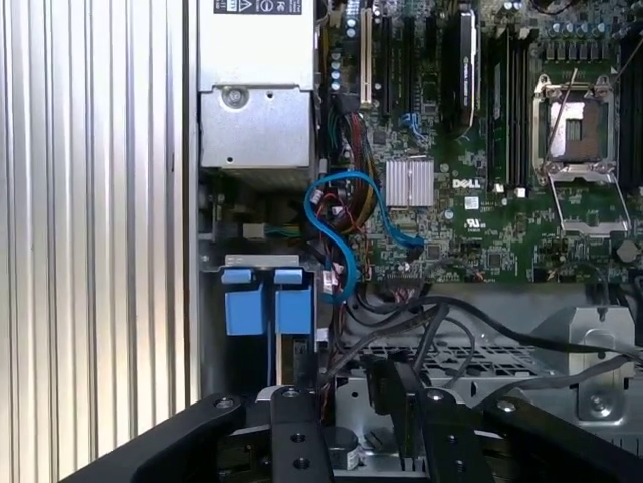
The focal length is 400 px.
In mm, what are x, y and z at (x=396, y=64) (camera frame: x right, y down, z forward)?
(70, -168, 366)

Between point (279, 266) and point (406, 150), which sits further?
point (406, 150)

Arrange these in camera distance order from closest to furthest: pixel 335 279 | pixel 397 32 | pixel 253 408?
1. pixel 253 408
2. pixel 335 279
3. pixel 397 32

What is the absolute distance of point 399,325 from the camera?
34.9cm

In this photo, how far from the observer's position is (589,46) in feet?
1.205

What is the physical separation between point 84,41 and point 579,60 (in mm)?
472

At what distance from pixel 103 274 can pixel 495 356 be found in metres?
0.373

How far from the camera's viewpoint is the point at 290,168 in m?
0.228

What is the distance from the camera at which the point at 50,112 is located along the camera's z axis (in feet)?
1.256

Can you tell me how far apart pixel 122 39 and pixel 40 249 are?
21.9 centimetres

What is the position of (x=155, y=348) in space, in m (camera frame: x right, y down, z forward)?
(-0.162, 0.099, 0.387)

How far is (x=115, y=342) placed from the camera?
1.268 feet

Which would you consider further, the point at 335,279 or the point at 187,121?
the point at 335,279

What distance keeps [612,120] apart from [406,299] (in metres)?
0.257

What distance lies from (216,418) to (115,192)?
345mm

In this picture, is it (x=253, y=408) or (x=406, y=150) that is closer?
(x=253, y=408)

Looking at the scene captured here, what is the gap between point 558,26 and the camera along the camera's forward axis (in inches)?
14.32

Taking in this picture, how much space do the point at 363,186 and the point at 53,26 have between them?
34.6cm

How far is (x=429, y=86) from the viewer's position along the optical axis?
1.205ft

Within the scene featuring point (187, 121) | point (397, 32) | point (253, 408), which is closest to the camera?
point (253, 408)

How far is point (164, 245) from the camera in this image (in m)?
0.386

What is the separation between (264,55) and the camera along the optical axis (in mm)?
223

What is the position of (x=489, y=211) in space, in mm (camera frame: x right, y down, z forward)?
(159, -33, 372)
